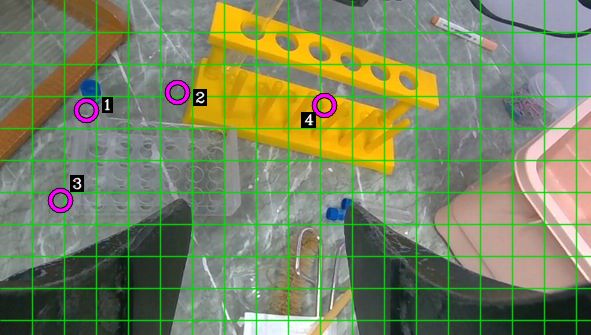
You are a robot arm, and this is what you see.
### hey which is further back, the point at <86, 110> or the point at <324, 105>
point at <324, 105>

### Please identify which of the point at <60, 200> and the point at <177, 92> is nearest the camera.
point at <60, 200>

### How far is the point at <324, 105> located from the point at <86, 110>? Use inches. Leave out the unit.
9.4

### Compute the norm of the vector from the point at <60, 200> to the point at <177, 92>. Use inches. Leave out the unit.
5.8

